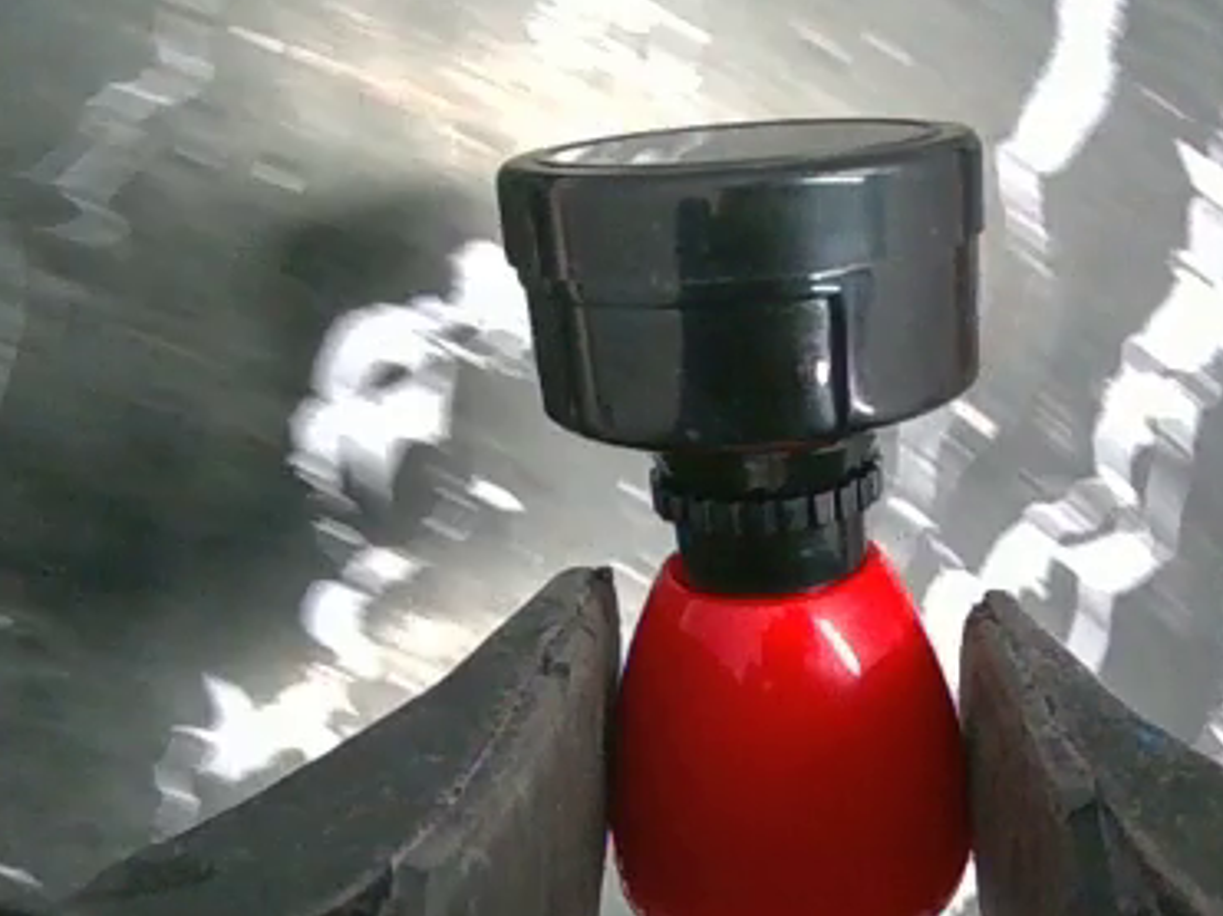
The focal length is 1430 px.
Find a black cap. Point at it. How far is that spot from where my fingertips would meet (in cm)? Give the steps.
Where the fingertips would meet: at (785, 618), depth ≈ 14.9 cm
Black cap: at (756, 298), depth ≈ 10.7 cm
Forward = object depth − fingertip depth = 10.7 − 14.9 = -4.2 cm
Right of the fingertips ≈ -0.2 cm
Down from the fingertips ≈ -2.9 cm
Straight-line distance = √(forward² + right² + down²) = √((-4.2)² + (-0.2)² + (-2.9)²) = 5.1 cm
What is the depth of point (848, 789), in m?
0.123
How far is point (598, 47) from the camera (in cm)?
20.9
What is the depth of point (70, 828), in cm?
19.5
